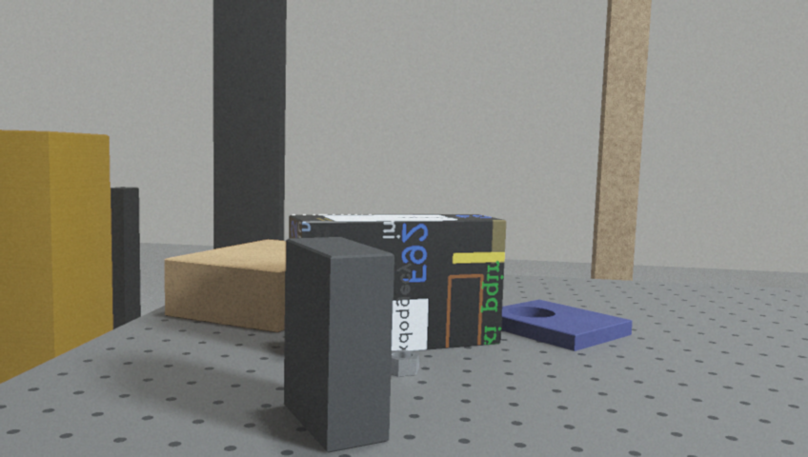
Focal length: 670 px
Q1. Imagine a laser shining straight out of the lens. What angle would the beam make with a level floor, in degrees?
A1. 6°.

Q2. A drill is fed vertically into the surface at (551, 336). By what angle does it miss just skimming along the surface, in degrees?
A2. 0°.

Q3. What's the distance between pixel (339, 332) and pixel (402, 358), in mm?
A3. 97 millimetres.

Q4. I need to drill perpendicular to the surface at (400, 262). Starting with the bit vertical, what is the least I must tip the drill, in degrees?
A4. 90°.

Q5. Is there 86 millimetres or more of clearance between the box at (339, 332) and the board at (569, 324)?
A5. Yes.

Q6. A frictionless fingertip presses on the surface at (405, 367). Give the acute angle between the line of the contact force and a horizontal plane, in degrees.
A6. 0°.

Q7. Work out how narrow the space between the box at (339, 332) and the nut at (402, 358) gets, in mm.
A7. 40 millimetres.

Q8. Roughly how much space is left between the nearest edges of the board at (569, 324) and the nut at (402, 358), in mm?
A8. 94 millimetres.

